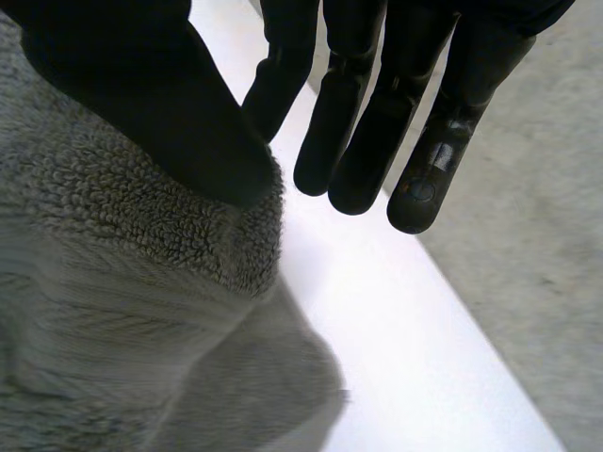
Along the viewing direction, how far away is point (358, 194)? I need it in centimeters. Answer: 12.9 centimeters.
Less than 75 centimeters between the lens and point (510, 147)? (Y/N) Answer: Y.
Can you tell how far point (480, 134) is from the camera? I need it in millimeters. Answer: 492 millimeters.
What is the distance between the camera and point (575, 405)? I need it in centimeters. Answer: 48.4 centimeters.
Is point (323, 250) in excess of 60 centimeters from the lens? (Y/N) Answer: N.
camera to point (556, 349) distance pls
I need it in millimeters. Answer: 485 millimeters.
